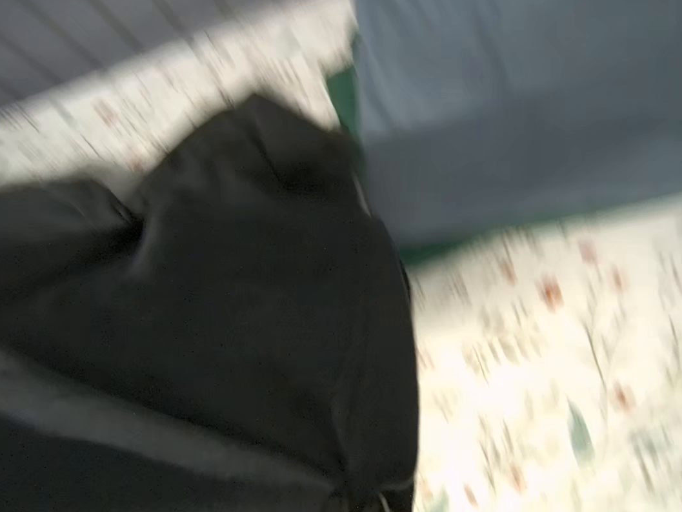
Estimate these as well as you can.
I'd like to know which is nearer the camera: point column 471, row 215 or point column 122, row 156.
point column 471, row 215
Measure the straight-line distance from point column 471, row 215 to point column 122, row 156.
approx. 14.4 inches
How much distance separates the camera from the folded blue-grey t-shirt located at column 544, row 80?
approx. 12.3 inches
